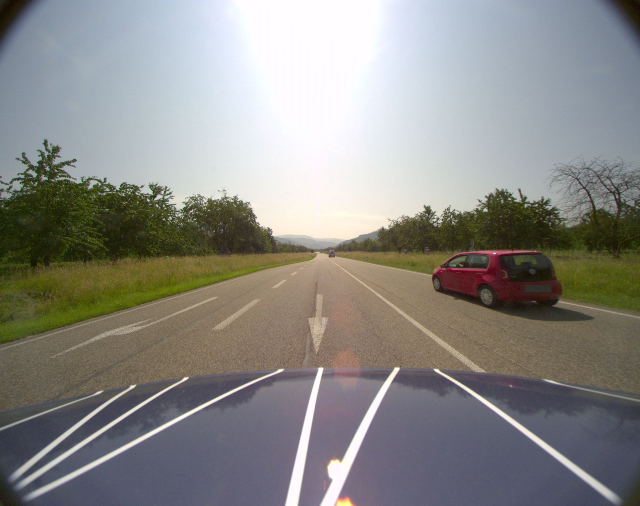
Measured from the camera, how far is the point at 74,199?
14440 millimetres

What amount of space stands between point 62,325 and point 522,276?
36.4 ft

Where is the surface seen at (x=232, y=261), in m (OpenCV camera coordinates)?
(-9.63, 0.65, 24.44)

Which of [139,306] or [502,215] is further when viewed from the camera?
[502,215]

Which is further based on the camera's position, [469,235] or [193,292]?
[469,235]

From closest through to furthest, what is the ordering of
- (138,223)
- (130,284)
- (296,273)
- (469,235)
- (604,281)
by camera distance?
(604,281), (130,284), (296,273), (138,223), (469,235)

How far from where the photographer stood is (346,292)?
9.36 meters

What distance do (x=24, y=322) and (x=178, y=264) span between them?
984cm

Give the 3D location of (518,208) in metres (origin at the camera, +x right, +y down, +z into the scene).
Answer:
(20.19, -4.81, 23.02)

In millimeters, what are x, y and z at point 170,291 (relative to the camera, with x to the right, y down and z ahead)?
(-6855, 1647, 10207)

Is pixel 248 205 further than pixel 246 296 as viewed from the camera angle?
Yes

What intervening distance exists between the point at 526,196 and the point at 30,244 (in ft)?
154

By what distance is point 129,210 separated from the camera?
827 inches

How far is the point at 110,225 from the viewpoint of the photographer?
68.2 ft

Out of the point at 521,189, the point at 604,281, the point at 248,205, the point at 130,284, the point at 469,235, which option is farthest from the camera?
the point at 248,205

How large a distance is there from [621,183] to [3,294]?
1711 inches

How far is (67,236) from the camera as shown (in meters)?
15.2

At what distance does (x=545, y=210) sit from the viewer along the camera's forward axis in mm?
28077

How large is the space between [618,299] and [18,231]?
24712mm

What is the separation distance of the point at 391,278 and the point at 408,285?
2.68m

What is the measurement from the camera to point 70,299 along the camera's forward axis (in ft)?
26.2

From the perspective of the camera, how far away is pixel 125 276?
10518 millimetres

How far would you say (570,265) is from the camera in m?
3.94
